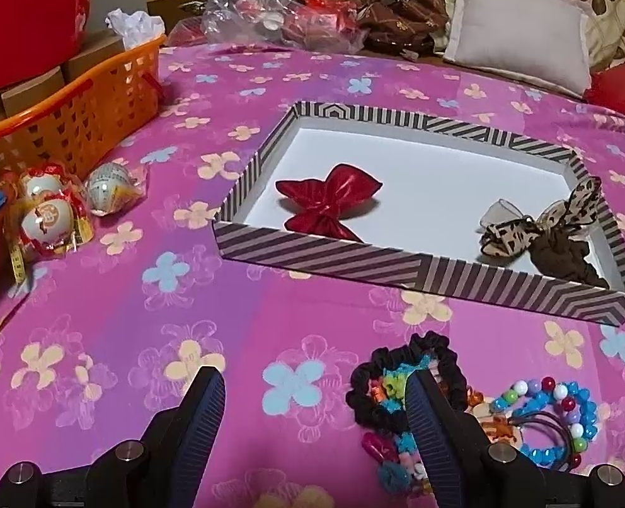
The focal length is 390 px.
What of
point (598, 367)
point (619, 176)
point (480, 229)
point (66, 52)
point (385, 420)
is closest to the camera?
point (385, 420)

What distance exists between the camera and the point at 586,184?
27.3cm

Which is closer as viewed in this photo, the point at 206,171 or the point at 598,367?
the point at 598,367

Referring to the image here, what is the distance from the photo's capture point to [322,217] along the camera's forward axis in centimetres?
28.9

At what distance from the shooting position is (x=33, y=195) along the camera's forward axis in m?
0.296

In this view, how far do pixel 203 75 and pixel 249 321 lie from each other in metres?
0.520

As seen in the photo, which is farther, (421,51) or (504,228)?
(421,51)

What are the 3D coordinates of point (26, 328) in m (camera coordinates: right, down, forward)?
(-0.226, 0.054, 0.241)

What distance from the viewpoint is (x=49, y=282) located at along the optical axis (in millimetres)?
276

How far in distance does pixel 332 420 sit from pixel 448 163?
0.969 feet

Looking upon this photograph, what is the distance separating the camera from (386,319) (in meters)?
0.248

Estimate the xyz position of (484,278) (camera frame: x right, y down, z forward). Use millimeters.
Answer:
(112, 14, 235)

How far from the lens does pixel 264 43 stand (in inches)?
30.20

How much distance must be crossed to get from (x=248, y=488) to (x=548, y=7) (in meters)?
1.206

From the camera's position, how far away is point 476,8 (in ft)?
2.630

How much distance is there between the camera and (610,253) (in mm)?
265

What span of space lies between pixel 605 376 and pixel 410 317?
15.2 cm

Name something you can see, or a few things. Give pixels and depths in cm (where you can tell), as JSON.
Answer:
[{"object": "orange basket", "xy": [66, 118], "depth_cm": 33.1}, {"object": "red box", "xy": [22, 5]}, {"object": "red bow", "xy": [327, 198], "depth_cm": 31.0}, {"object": "striped tray", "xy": [418, 269], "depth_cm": 24.6}, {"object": "brown scrunchie", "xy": [548, 239], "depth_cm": 27.8}]
